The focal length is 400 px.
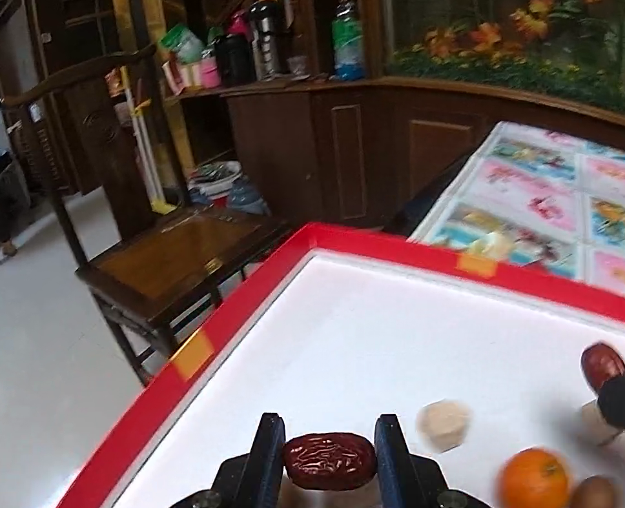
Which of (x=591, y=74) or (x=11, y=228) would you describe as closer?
(x=591, y=74)

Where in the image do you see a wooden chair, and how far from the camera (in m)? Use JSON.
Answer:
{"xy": [179, 253], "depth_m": 0.925}

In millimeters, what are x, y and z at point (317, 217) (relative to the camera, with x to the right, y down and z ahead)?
(20, -155, 1669)

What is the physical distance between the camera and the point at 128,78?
161.7cm

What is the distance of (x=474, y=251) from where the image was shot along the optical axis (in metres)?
0.310

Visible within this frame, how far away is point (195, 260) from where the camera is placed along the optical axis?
886 mm

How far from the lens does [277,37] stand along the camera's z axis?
1632 mm

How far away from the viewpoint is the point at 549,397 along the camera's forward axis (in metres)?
0.176

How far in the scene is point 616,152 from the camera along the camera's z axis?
514mm

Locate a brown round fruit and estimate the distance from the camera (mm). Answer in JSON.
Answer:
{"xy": [594, 501], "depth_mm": 106}

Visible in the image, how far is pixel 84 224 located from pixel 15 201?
1.175m

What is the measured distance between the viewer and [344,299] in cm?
26.1

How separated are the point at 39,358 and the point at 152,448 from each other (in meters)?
1.657

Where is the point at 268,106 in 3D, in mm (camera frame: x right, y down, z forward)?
(-174, -595, 1512)

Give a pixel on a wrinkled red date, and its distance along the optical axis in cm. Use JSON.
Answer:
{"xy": [330, 461], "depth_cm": 10.1}

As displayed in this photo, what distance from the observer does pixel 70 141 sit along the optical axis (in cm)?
288.6

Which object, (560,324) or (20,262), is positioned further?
(20,262)

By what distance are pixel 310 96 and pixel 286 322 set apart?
1.316 metres

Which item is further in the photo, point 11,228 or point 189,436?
point 11,228

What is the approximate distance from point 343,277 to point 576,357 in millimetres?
166
